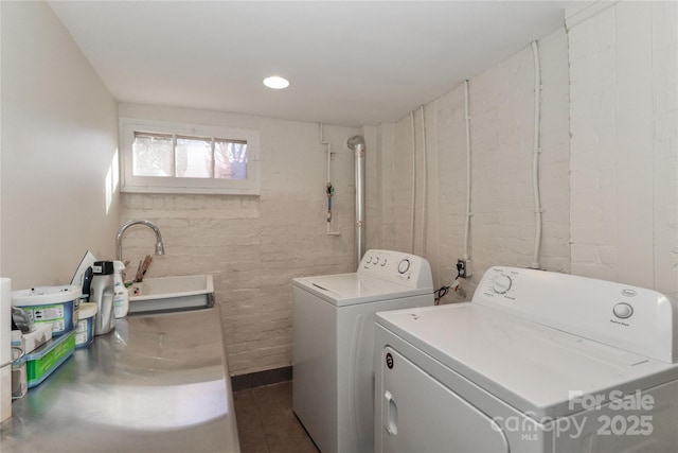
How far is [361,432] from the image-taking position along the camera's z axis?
5.50ft

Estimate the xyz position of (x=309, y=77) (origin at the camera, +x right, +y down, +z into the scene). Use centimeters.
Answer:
(-18, -91, 189)

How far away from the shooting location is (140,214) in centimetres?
228

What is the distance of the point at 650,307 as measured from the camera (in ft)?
2.95

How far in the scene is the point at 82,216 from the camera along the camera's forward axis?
1489 mm

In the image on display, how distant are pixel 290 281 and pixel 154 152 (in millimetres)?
1457

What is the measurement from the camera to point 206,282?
2158 millimetres

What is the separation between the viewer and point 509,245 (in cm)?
170

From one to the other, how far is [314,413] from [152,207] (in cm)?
183

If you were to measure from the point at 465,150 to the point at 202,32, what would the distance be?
1.58 metres

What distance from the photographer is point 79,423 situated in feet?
2.24

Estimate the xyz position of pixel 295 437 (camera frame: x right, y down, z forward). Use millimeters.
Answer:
(-277, 1327, 1951)

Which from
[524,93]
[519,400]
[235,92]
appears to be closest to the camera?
[519,400]

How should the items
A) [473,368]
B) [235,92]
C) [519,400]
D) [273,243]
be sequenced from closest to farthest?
[519,400] → [473,368] → [235,92] → [273,243]

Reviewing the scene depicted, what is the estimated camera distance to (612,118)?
3.89 ft

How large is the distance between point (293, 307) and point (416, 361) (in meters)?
1.22

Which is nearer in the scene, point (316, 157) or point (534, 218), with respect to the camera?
point (534, 218)

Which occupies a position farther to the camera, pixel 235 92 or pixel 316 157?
pixel 316 157

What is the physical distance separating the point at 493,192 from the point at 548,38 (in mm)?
777

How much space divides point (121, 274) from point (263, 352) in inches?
55.9

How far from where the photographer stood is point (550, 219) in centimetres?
150

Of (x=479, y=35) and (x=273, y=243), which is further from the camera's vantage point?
(x=273, y=243)

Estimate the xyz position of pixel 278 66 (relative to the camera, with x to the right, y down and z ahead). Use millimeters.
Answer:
(-342, -898, 1741)
